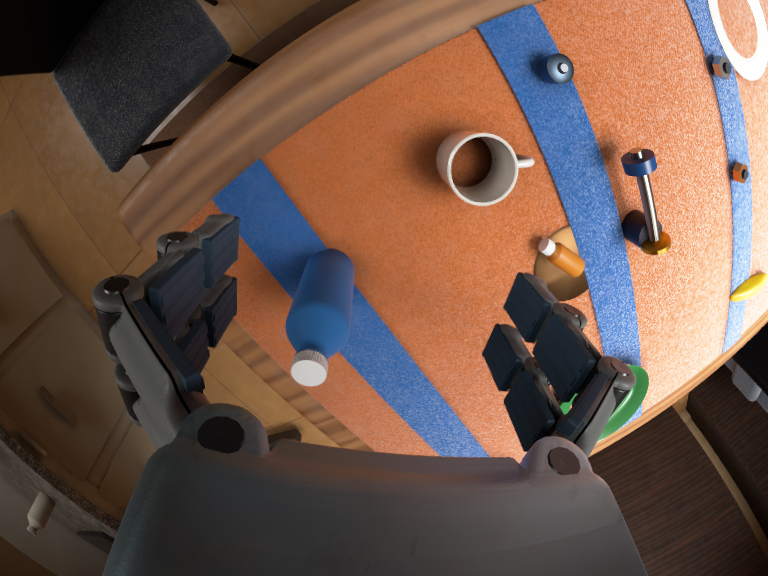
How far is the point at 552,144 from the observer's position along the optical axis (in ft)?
1.440

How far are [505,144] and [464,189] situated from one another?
0.338 feet

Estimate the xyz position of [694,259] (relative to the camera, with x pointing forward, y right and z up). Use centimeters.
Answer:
(54.5, 68.6, 6.3)

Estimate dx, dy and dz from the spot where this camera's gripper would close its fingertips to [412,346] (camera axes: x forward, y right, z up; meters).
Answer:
(0.458, 0.055, -0.102)

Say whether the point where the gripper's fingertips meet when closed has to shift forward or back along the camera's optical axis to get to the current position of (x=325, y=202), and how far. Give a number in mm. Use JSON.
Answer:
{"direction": "forward", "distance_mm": 329}

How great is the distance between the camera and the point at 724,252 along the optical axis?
539 mm

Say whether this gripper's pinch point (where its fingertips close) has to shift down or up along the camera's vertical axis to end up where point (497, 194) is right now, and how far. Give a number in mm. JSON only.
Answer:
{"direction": "up", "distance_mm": 120}

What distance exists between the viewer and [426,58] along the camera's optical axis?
0.386 meters

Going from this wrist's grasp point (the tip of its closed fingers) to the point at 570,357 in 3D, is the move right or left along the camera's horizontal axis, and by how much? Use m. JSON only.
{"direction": "right", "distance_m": 0.066}

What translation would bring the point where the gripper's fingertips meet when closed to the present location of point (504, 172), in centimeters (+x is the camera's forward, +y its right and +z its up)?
(26.8, 16.2, 15.3)

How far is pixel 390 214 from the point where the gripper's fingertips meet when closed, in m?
0.359

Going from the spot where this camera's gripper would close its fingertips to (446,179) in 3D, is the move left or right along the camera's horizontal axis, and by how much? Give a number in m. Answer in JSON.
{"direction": "right", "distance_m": 0.082}

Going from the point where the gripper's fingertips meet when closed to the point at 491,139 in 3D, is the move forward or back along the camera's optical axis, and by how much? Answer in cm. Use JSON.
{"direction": "forward", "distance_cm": 24.5}

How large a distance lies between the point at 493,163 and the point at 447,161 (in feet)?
0.359

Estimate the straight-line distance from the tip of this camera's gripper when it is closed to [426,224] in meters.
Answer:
0.370

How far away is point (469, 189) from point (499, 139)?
105 mm

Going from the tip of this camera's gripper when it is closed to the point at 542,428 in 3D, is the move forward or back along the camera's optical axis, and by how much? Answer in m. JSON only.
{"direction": "back", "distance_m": 0.041}

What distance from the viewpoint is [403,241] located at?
1.680ft

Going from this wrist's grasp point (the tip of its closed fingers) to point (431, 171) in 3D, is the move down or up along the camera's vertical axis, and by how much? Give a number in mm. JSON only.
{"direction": "up", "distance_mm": 165}

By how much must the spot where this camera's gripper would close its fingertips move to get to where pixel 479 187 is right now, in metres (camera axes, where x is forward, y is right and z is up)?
(0.310, 0.138, 0.143)
